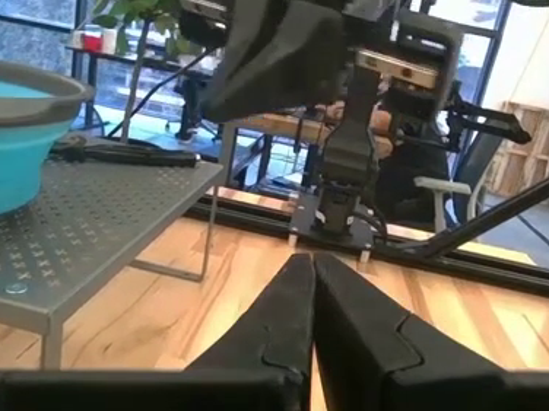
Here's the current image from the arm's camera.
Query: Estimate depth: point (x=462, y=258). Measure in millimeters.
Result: The depth is 709 millimeters.
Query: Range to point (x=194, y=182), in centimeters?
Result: It's roughly 42.8 centimeters from the lens.
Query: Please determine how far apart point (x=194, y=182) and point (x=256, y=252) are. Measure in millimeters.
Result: Best guess: 233 millimeters.
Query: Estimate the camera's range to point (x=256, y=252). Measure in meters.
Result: It's 0.640 meters away.
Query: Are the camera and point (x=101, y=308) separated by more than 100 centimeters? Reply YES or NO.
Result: NO.
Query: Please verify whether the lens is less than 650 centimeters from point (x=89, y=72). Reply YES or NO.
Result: YES.
